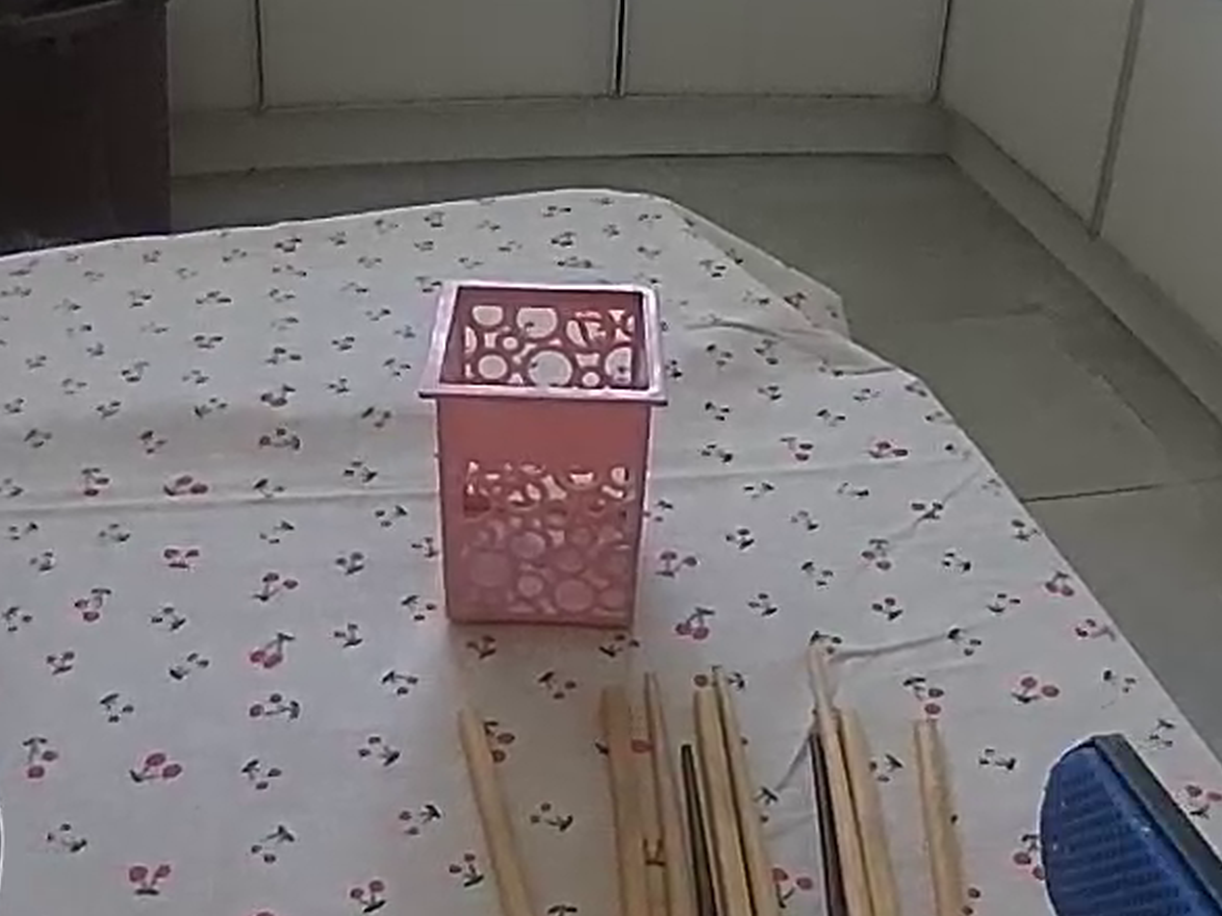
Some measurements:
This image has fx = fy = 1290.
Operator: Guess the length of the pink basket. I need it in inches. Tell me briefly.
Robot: around 4.8 inches
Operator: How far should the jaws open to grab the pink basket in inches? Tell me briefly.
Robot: Around 2.7 inches across.
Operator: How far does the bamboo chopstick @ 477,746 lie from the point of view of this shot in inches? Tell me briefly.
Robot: Approximately 15.9 inches.
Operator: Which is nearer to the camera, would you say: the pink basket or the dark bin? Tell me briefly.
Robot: The pink basket sits closer.
